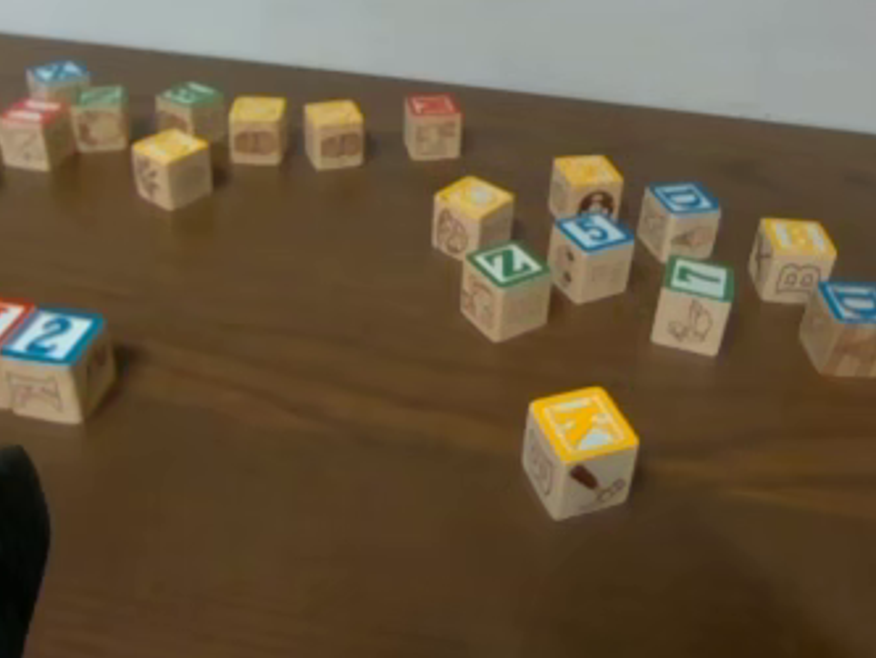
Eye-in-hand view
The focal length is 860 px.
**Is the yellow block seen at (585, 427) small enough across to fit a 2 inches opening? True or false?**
True

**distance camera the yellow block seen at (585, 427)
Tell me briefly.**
Somewhere near 11.7 inches.

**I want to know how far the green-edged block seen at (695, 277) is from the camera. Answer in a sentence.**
That's 15.0 inches.

